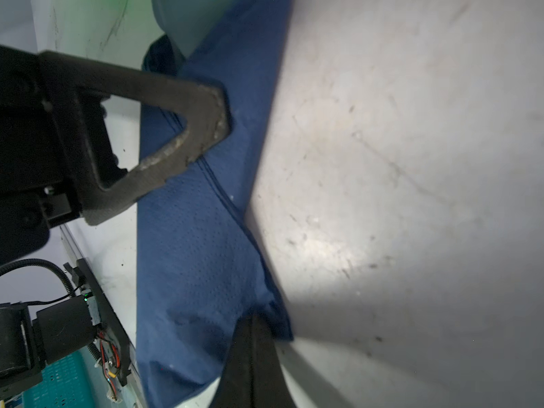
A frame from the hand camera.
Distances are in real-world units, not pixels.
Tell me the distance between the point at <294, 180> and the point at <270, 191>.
About 0.4 in.
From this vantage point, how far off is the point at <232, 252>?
Roughly 3.6 in.
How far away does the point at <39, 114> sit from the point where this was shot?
Roughly 3.2 in from the viewpoint.
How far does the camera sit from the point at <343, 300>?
2.9 in from the camera.
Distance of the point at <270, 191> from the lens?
Looks like 3.3 in.
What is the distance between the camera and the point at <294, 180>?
3.0 in.
